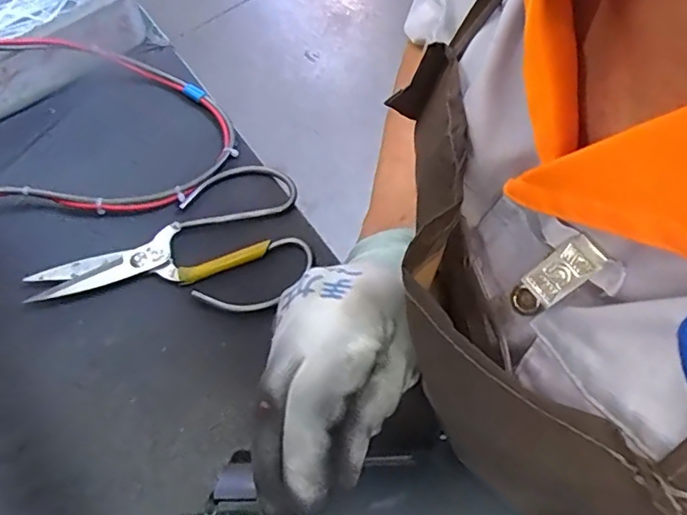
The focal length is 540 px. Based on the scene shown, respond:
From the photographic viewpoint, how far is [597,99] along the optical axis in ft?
0.589

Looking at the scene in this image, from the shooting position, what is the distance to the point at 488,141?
0.207m

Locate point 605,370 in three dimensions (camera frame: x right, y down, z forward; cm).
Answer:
(7.3, 3.1, 15.3)

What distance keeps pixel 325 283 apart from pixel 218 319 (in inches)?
6.72

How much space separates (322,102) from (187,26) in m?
0.539

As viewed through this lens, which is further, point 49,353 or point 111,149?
point 111,149

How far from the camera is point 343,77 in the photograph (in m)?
1.423

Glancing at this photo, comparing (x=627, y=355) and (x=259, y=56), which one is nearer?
(x=627, y=355)

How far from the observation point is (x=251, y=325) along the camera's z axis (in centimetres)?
38.3

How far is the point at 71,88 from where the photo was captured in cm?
47.0

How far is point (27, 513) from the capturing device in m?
0.346

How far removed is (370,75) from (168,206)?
1.115 m

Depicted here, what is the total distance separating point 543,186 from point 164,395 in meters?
0.302

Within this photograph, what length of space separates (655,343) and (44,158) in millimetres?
473

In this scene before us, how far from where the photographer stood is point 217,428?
359mm

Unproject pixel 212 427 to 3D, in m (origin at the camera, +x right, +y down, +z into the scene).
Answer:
(-0.084, 0.108, 0.359)

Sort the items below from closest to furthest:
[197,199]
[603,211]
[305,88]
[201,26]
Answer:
[603,211]
[197,199]
[305,88]
[201,26]

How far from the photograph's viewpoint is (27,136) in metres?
0.463

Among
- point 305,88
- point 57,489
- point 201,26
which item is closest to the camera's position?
point 57,489

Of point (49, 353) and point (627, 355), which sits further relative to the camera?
point (49, 353)

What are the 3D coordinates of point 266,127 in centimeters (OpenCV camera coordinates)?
(-19.4, -33.3, 135.4)

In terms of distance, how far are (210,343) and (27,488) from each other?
138mm

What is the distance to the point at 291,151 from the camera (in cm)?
133.6
